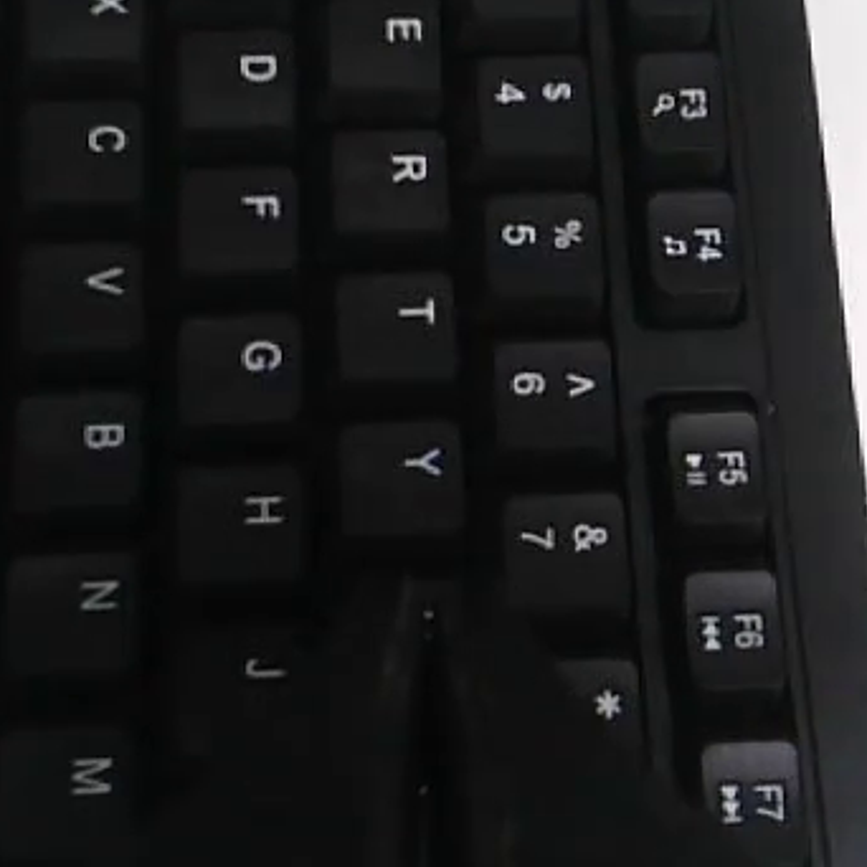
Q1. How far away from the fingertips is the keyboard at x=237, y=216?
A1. About 6.9 centimetres.

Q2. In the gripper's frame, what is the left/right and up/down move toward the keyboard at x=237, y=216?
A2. Left 2.3 centimetres; up 3.8 centimetres.

